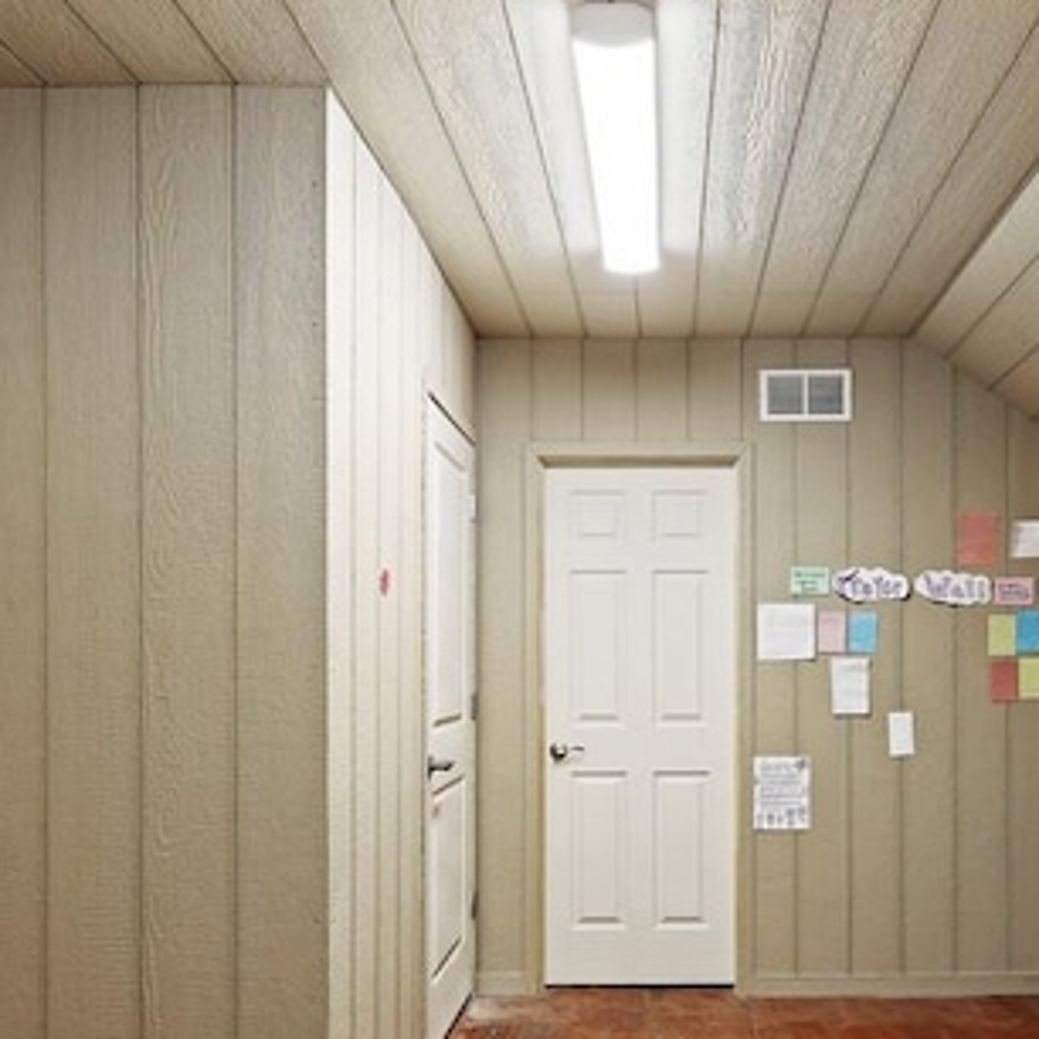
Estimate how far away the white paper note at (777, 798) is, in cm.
459.4
